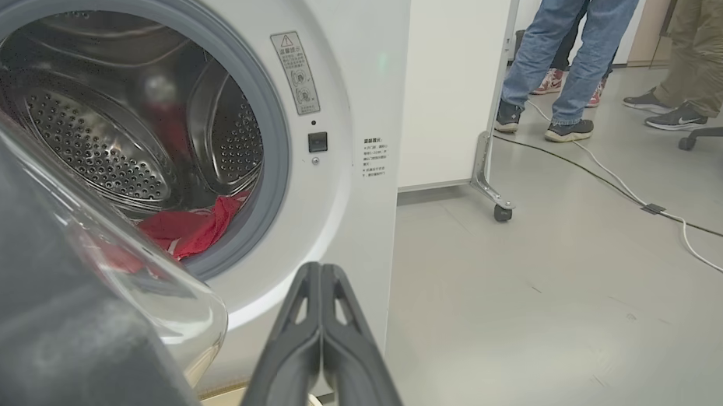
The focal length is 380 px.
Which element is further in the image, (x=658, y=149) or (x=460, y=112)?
(x=658, y=149)

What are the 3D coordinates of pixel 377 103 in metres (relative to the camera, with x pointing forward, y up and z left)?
(0.396, 0.100, -0.016)

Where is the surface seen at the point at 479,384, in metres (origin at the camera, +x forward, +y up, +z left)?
(0.671, -0.327, -0.213)

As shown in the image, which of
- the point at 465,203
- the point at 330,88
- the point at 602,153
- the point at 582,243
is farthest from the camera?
the point at 602,153

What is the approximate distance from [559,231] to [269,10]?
107.2 cm

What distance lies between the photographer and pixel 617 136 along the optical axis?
1919 millimetres

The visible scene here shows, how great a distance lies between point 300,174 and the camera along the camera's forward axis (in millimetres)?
421

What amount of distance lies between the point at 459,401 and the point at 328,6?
62.3 centimetres

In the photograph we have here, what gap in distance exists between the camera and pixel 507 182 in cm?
143.2

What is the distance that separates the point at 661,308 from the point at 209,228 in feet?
3.192

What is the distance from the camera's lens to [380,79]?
386mm

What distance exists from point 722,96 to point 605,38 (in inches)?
35.21

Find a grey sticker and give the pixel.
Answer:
[296, 72]

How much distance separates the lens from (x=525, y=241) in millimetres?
1091

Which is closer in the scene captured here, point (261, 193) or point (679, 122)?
point (261, 193)

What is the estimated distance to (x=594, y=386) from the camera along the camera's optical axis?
2.218 feet

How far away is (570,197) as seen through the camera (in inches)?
52.70

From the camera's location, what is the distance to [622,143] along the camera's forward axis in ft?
6.038
